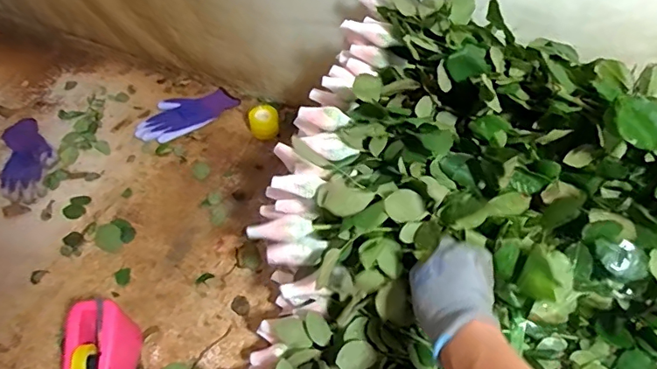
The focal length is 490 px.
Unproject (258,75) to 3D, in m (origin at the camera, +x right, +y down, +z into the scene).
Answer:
(-0.153, -0.238, 1.071)

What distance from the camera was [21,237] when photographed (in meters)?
0.856

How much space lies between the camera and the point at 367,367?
0.603 meters

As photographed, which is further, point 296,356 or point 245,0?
point 245,0

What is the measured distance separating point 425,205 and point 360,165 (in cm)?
11.0

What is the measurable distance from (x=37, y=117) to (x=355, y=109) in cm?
70.9

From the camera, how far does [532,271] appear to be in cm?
51.5

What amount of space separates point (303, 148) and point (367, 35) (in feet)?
0.593

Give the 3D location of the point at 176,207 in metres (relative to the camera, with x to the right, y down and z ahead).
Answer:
(-0.282, 0.043, 0.912)

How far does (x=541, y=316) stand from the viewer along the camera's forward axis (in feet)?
1.902

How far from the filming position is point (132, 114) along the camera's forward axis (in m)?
1.065

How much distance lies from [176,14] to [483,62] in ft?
2.220

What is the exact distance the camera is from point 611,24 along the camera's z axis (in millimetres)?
708

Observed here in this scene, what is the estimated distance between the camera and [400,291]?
593 millimetres

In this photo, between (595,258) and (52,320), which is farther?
(52,320)

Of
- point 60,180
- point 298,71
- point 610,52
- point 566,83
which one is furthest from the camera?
point 298,71

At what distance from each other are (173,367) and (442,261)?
448mm

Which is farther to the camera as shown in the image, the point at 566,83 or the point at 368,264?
the point at 566,83

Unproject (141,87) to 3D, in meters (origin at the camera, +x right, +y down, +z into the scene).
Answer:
(-0.421, -0.219, 1.099)

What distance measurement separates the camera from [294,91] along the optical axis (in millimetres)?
1071

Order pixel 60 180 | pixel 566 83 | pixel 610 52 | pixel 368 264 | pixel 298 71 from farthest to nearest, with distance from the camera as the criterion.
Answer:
pixel 298 71
pixel 60 180
pixel 610 52
pixel 566 83
pixel 368 264

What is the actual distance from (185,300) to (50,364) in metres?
0.209

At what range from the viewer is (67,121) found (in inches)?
39.90
